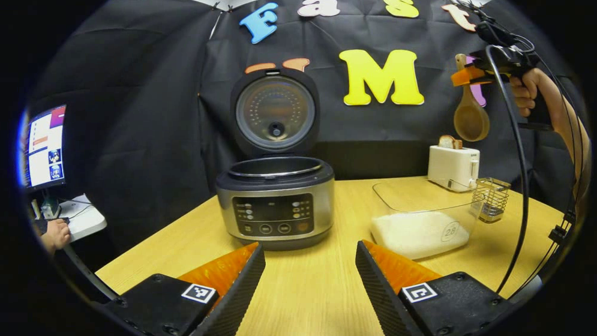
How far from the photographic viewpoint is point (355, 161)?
71.9 cm

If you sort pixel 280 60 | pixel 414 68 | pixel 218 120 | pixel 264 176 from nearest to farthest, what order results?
pixel 264 176 → pixel 414 68 → pixel 280 60 → pixel 218 120

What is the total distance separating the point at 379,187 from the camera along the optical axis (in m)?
0.61

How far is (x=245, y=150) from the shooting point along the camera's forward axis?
44.8 centimetres

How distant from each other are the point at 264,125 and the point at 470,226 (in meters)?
0.48

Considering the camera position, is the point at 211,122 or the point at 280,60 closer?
the point at 280,60

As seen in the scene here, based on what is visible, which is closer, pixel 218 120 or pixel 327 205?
pixel 327 205

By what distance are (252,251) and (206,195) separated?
33.67 inches

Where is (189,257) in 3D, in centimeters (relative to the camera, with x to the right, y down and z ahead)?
(-19.2, 17.4, 25.6)

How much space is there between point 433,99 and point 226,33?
1.14 meters

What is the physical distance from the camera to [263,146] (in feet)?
1.46

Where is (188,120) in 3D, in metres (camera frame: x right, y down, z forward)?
(-0.536, -0.255, 0.779)

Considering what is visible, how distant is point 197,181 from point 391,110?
923 millimetres

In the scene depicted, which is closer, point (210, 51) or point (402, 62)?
point (402, 62)

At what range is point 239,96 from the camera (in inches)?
15.68

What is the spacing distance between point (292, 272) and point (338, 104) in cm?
65.5

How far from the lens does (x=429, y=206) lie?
403 mm

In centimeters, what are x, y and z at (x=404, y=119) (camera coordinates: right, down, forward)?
(39.8, -20.9, 62.1)

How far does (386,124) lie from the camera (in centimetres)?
64.8

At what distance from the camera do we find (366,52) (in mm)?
597

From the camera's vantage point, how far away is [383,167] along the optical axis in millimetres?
709

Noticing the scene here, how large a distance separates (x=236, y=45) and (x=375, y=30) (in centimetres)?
70.9

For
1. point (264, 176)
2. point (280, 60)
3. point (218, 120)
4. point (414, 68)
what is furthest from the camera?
point (218, 120)
